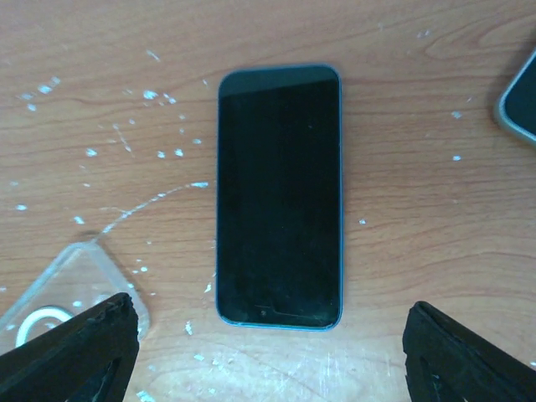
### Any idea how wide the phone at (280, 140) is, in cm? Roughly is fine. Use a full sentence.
The estimated width of the phone at (280, 140) is 7 centimetres.

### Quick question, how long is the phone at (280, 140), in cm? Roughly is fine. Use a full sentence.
Tip to tip, the phone at (280, 140) measures about 15 centimetres.

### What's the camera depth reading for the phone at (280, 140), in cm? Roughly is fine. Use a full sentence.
Seen from the camera, the phone at (280, 140) lies at a depth of 19 centimetres.

